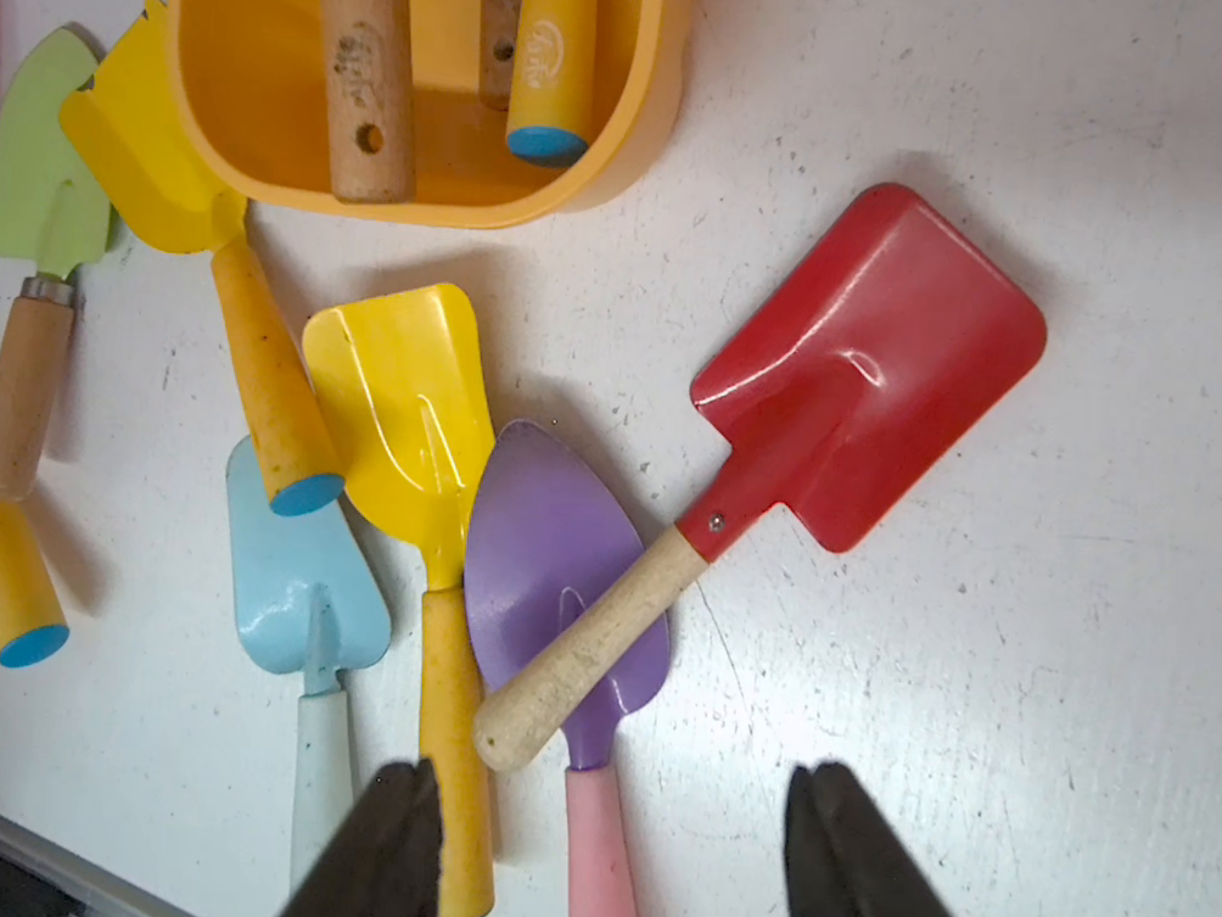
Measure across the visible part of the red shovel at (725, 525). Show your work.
Actual size ≈ 20.3 cm
Endpoints: (507, 770), (976, 247)
Apparent size = √((976 − 507)² + (770 − 247)²) = 702 px
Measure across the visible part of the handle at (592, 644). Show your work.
Actual size ≈ 8.9 cm
Endpoints: (480, 757), (692, 545)
Apparent size = √((692 − 480)² + (757 − 545)²) = 300 px
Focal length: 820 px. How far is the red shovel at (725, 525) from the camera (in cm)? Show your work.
Depth = focal length × actual size / apparent size = 820 × 20.3 / 702 = 23.7 cm
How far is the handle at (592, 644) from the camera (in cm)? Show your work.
Depth = focal length × actual size / apparent size = 820 × 8.9 / 300 = 24.3 cm
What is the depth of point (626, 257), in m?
0.282
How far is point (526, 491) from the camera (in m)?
0.280
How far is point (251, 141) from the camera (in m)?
0.280
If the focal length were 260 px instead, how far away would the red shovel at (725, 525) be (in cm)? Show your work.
Depth = focal length × actual size / apparent size = 260 × 20.3 / 702 = 7.5 cm
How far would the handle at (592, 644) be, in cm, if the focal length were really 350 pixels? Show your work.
Depth = focal length × actual size / apparent size = 350 × 8.9 / 300 = 10.4 cm
